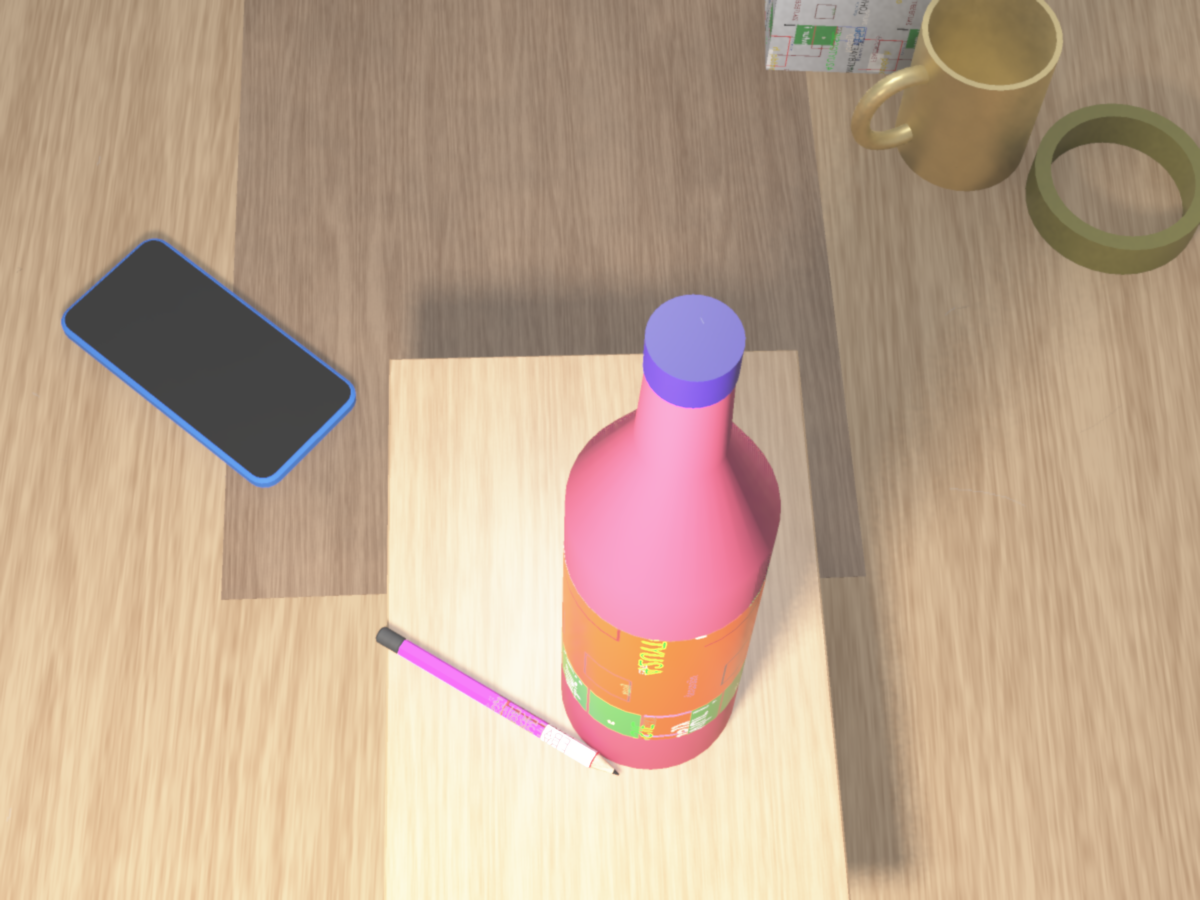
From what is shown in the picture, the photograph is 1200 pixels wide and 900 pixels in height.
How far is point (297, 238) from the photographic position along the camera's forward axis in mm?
1037

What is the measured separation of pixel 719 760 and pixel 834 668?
0.113m

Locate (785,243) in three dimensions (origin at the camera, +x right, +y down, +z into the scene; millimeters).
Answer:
(98, -109, 1043)

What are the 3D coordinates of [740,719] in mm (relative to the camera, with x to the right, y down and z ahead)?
(61, 116, 853)

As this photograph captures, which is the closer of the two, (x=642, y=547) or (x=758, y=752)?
(x=642, y=547)

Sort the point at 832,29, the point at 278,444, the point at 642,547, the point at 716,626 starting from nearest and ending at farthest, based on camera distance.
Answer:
the point at 642,547 < the point at 716,626 < the point at 278,444 < the point at 832,29

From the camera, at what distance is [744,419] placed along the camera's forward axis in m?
0.919

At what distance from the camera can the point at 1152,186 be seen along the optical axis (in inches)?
41.94

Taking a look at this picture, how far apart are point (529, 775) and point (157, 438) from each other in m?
0.277

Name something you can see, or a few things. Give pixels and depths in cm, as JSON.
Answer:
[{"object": "mug", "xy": [961, 112], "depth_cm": 100.3}]

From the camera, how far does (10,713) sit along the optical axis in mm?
916

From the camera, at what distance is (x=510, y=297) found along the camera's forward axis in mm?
1024

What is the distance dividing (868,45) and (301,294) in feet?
1.096

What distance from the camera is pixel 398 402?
0.919m

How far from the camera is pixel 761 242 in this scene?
3.421ft

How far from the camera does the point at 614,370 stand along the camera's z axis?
0.929 m

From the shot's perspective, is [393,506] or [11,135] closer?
[393,506]

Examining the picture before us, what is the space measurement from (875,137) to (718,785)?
0.376 meters
